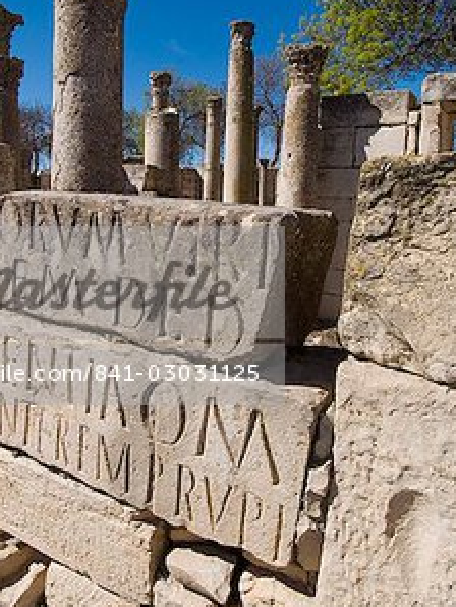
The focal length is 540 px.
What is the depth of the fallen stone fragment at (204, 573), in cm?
190.2
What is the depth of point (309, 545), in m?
1.67
